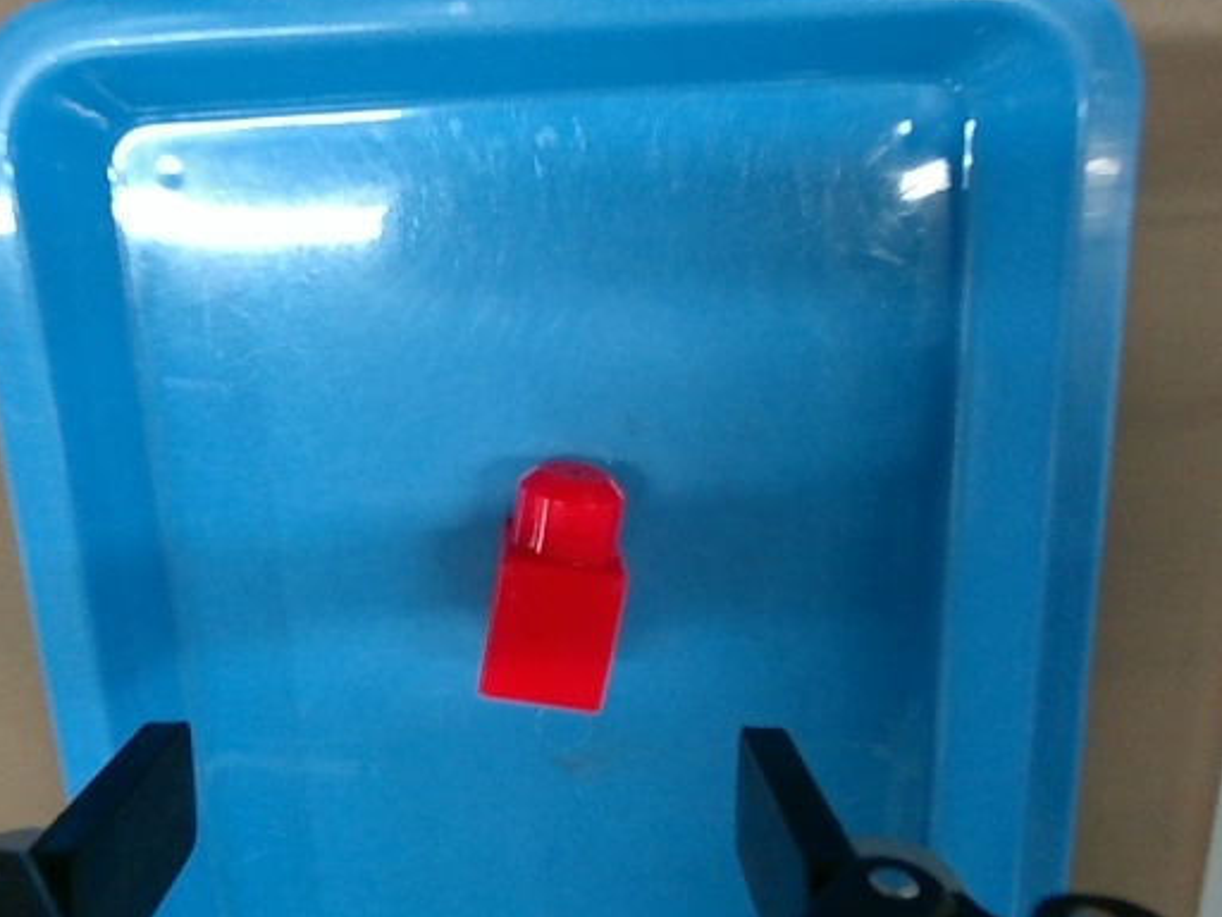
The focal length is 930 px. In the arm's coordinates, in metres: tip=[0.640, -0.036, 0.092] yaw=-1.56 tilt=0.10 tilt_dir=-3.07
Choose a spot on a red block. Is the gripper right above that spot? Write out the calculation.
Red block: pixel (554, 624)
Where the gripper would land: (483, 592)
Gap right in the image ≈ 0.019 m
Gap up in the image ≈ 0.003 m
Image right, in the arm's axes = (cos(yaw), sin(yaw)) = (cos(-1.56), sin(-1.56)) = (0.011, -1.000)
Image up, in the arm's axes = (-sin(yaw), cos(yaw)) = (1.000, 0.011)
Move = gap right × image right + gap up × image up = 0.019 × (0.011, -1.000) + 0.003 × (1.000, 0.011) = (0.003, -0.019) m
Goal = tip + move = (0.640, -0.036) + (0.003, -0.019) = (0.643, -0.055) m
Distance to move = √(0.003² + (-0.019)²) = 0.019 m
Lined up (within 0.02 m)? 0.019 < 0.02, so yes
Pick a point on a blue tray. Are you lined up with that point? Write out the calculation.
Blue tray: pixel (750, 232)
Where the gripper would land: (483, 592)
Gap right in the image ≈ 0.071 m
Gap up in the image ≈ 0.096 m
Image right, in the arm's axes = (cos(yaw), sin(yaw)) = (cos(-1.56), sin(-1.56)) = (0.011, -1.000)
Image up, in the arm's axes = (-sin(yaw), cos(yaw)) = (1.000, 0.011)
Move = gap right × image right + gap up × image up = 0.071 × (0.011, -1.000) + 0.096 × (1.000, 0.011) = (0.097, -0.070) m
Goal = tip + move = (0.640, -0.036) + (0.097, -0.070) = (0.737, -0.106) m
Distance to move = √(0.097² + (-0.070)²) = 0.120 m
Lined up (within 0.02 m)? 0.120 ≥ 0.02, so no
